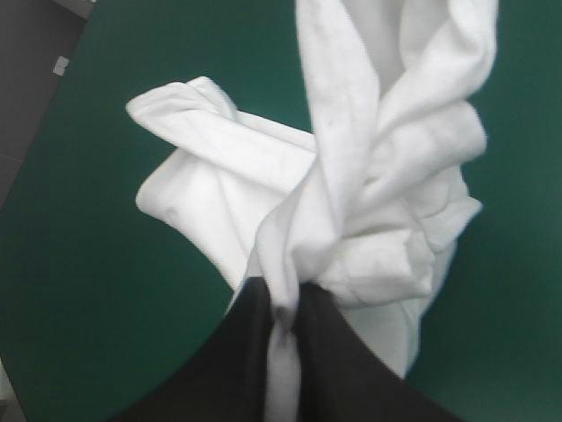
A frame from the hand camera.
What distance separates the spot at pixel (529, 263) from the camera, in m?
0.263 metres
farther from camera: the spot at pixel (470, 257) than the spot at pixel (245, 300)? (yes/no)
yes
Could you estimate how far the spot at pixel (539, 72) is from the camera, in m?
0.282 metres
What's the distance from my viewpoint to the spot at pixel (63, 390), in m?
0.522 metres
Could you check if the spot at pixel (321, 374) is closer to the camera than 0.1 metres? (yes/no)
yes
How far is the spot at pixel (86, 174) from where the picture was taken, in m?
0.605 metres
